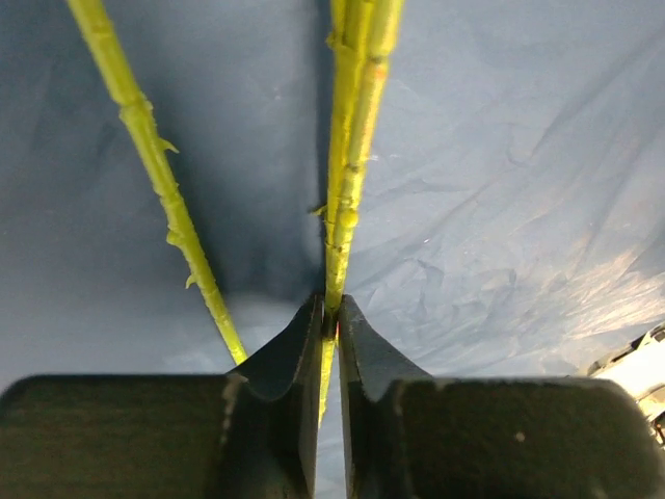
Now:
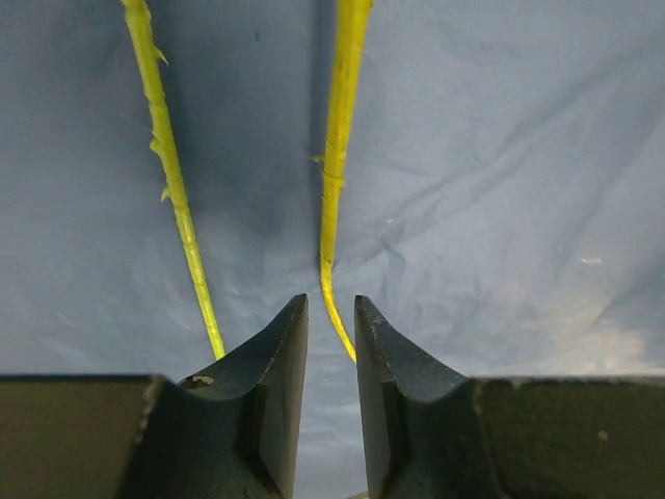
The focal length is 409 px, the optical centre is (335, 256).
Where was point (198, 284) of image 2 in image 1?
[236, 352]
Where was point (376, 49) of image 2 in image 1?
[409, 78]
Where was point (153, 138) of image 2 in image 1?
[169, 232]
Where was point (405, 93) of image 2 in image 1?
[441, 115]
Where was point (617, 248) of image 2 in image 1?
[645, 208]
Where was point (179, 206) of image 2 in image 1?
[206, 289]
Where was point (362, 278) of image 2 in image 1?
[400, 299]
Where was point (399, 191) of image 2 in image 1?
[436, 212]
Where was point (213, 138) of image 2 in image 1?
[235, 211]
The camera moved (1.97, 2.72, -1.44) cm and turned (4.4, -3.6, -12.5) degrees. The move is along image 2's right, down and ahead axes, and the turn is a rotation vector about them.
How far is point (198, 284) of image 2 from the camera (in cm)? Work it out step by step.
Match in image 1: (236, 352)
Lens distortion: small
With the camera's turn undone = (236, 352) rotated by (-4.4, 3.6, 12.5) degrees = (239, 363)
Parallax in y = 363 - 284 = 79 px
Pixels from centre = 363 - 256 = 107 px
Depth = (focal length · move down - pixels from centre · move ahead) / parallax = (409 · 2.72 - 107 · (-1.44)) / 79 = (1112.48 - (-154.08)) / 79 = 1266.56 / 79 = 16.0 cm
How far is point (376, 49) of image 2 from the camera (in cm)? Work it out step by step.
Match in image 1: (409, 78)
Lens distortion: small
With the camera's turn undone = (409, 78) rotated by (-4.4, 3.6, 12.5) degrees = (466, 134)
Parallax in x = 466 - 376 = 90 px
Pixels from centre = 466 - 335 = 131 px
Depth = (focal length · move right - pixels from centre · move ahead) / parallax = (409 · 1.97 - 131 · (-1.44)) / 90 = (805.73 - (-188.64)) / 90 = 994.37 / 90 = 11.0 cm
